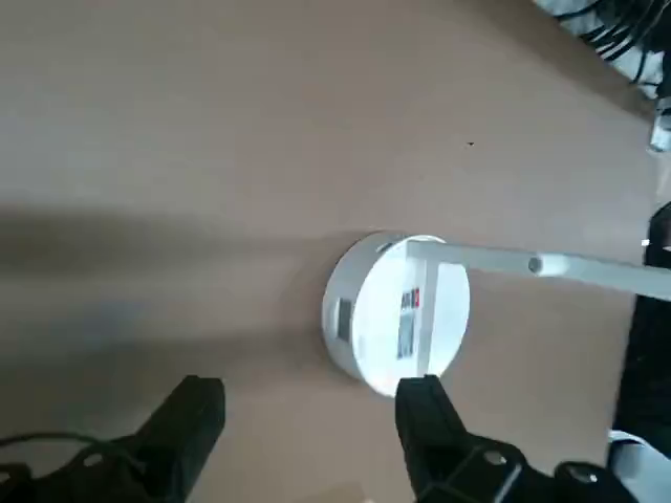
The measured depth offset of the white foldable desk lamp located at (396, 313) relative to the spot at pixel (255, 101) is 0.040 metres.
